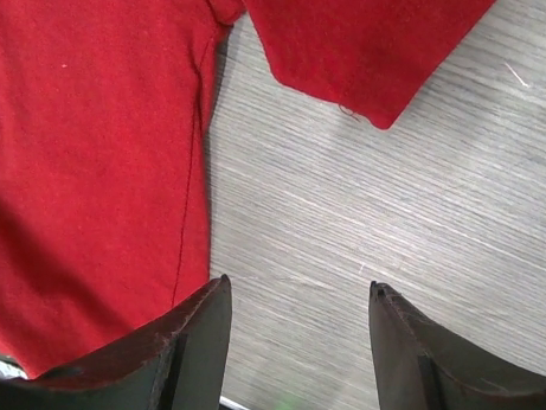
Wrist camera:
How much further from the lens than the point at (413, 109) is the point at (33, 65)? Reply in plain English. By about 0.053 m.
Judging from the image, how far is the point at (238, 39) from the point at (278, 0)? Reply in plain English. My estimate is 0.028 m.
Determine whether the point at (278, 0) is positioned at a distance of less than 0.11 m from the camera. no
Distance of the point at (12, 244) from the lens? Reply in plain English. Roughly 0.319 m from the viewpoint.
